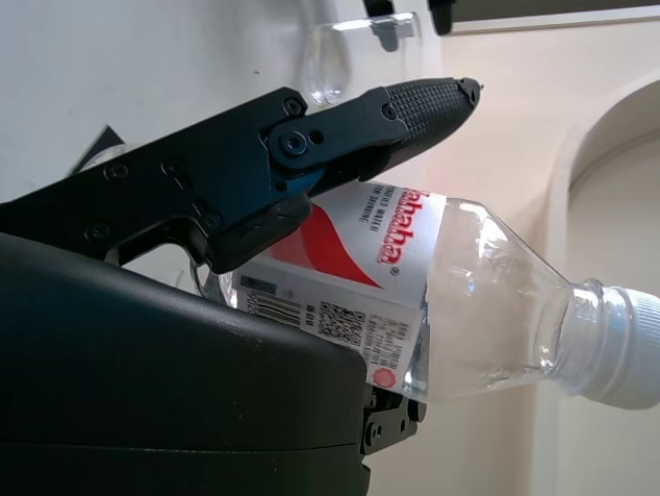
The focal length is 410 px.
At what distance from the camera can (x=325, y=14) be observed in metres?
0.352

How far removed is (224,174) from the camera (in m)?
0.079

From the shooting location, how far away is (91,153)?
18.8 centimetres

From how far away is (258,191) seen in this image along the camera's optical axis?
0.080 meters

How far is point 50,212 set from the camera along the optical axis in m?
0.067

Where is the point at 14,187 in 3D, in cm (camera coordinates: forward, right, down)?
(16.2, -12.4, -2.4)

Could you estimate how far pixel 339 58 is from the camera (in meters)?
0.356

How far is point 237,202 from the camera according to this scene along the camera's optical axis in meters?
0.079

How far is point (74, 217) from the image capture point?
0.225ft

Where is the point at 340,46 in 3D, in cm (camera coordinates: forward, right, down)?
(35.4, 1.0, -17.5)

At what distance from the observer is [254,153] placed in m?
0.081
